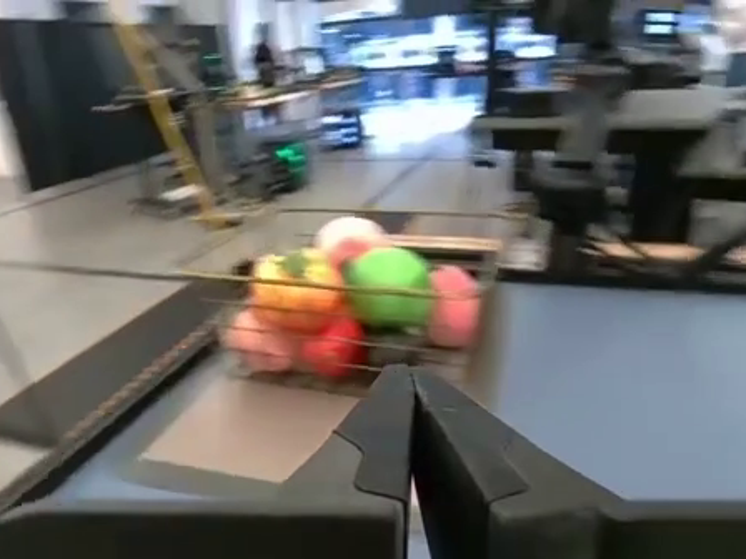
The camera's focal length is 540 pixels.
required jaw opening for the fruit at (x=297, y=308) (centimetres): 8.2
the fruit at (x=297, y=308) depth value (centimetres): 47.5
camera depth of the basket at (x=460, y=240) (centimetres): 84.0
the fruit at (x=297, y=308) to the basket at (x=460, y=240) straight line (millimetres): 435
